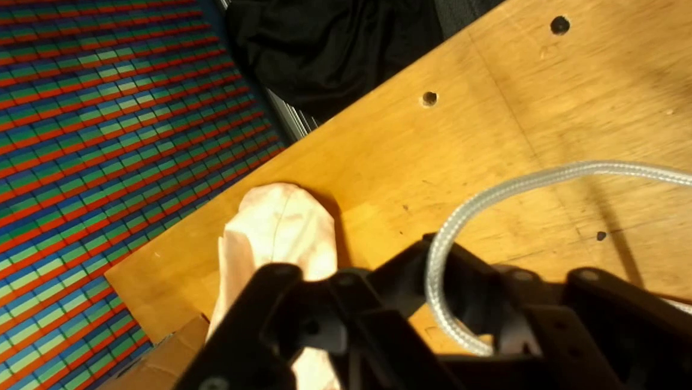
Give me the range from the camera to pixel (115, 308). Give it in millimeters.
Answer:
870
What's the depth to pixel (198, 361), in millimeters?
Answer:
92
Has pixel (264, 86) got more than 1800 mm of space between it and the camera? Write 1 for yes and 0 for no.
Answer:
0
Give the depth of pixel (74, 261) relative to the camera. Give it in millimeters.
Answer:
847
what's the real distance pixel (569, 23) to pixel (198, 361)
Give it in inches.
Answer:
9.0
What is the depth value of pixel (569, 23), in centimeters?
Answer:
22.1
